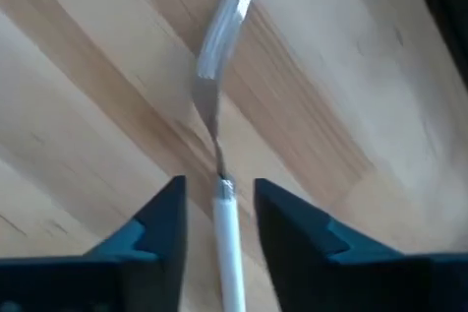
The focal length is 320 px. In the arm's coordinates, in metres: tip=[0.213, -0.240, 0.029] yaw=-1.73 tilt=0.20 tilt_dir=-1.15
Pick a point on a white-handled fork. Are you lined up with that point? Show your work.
White-handled fork: at (216, 145)
Going straight down, the gripper lands at: (206, 153)
Error right in the picture ≈ 0.004 m
Error up in the picture ≈ 0.004 m
Picture right, in the arm's axes = (cos(yaw), sin(yaw)) = (cos(-1.73), sin(-1.73)) = (-0.159, -0.987)
Picture up, in the arm's axes = (-sin(yaw), cos(yaw)) = (0.987, -0.159)
Move = error right × picture right + error up × picture up = 0.004 × (-0.159, -0.987) + 0.004 × (0.987, -0.159) = (0.003, -0.005) m
New position = tip + move = (0.213, -0.240) + (0.003, -0.005) = (0.216, -0.245) m
Length of the move = √(0.003² + (-0.005)²) = 0.006 m
Lined up (within 0.02 m)? 0.006 < 0.02, so yes
